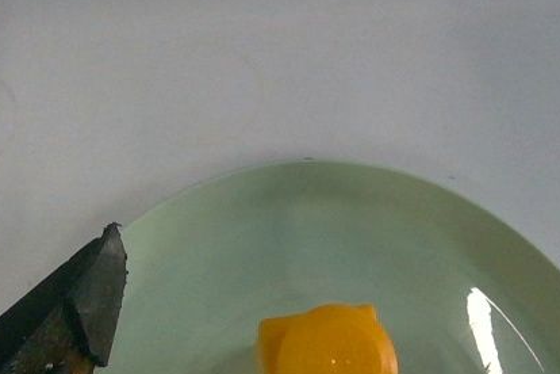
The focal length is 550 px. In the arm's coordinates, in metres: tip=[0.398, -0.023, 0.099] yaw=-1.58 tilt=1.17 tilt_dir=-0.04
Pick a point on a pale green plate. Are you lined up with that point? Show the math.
Pale green plate: at (277, 239)
Spot straight below the gripper: (331, 311)
Offset right in the picture ~ -0.011 m
Offset up in the picture ~ 0.043 m
Picture right, in the arm's axes = (cos(yaw), sin(yaw)) = (cos(-1.58), sin(-1.58)) = (-0.009, -1.000)
Picture up, in the arm's axes = (-sin(yaw), cos(yaw)) = (1.000, -0.009)
Move = offset right * picture right + offset up * picture up = -0.011 * (-0.009, -1.000) + 0.043 * (1.000, -0.009) = (0.043, 0.011) m
New position = tip + move = (0.398, -0.023) + (0.043, 0.011) = (0.441, -0.012) m
Length of the move = sqrt(0.043**2 + 0.011**2) = 0.044 m
Lined up (within 0.02 m)? 0.044 >= 0.02, so no
